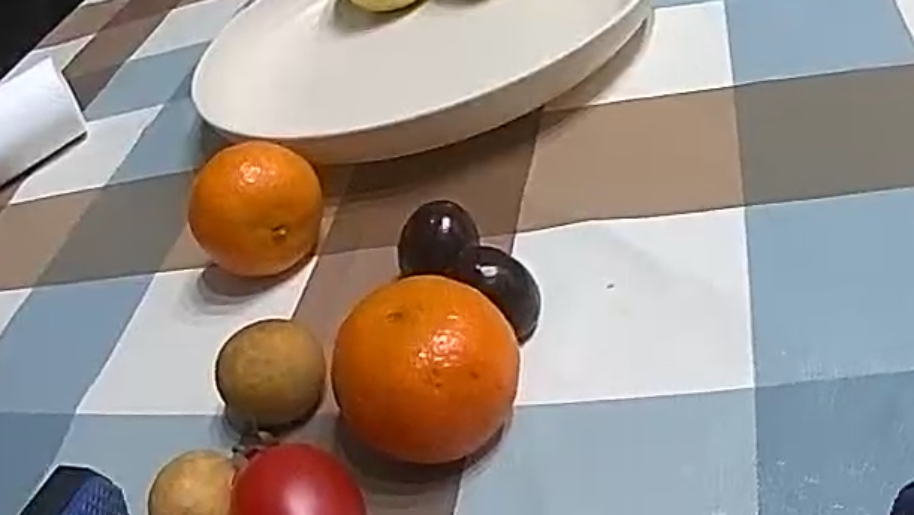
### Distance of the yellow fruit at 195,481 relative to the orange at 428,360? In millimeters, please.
61

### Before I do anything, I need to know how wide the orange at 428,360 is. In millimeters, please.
41

